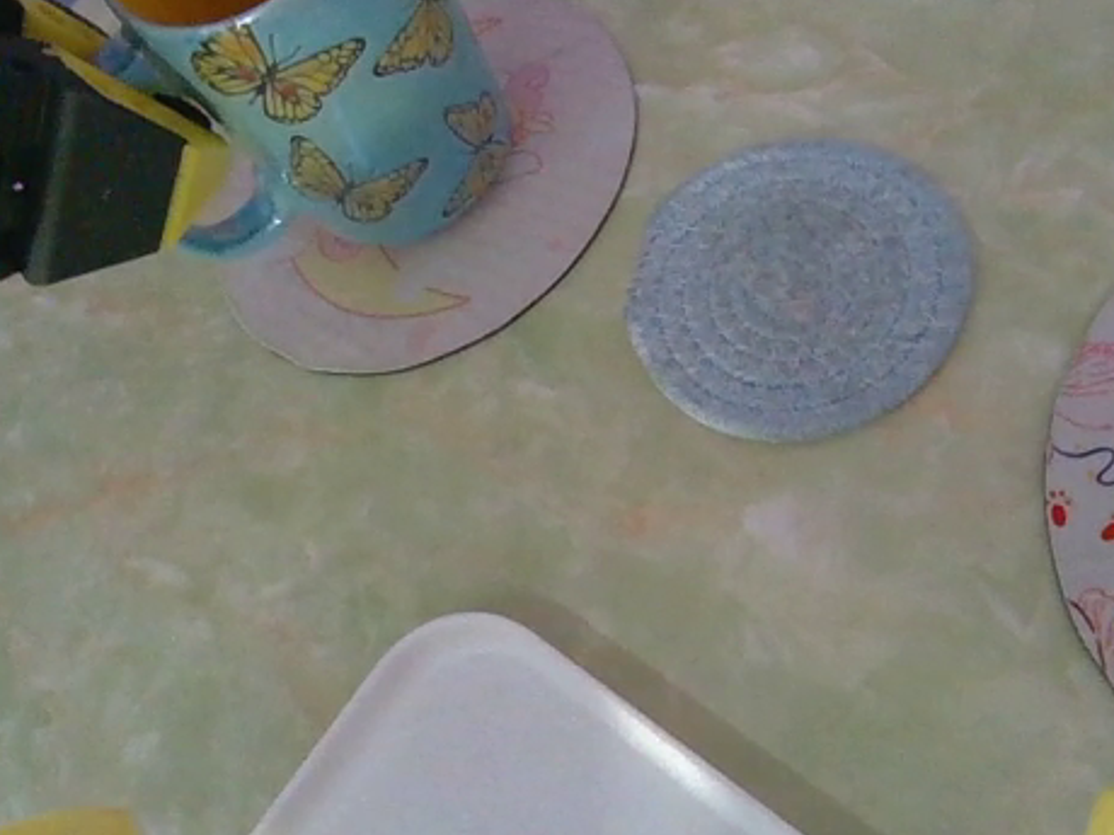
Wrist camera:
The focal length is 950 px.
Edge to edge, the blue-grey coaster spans 103 mm.
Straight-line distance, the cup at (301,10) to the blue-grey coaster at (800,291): 163 mm.
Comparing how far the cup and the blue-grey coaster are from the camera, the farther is the blue-grey coaster.
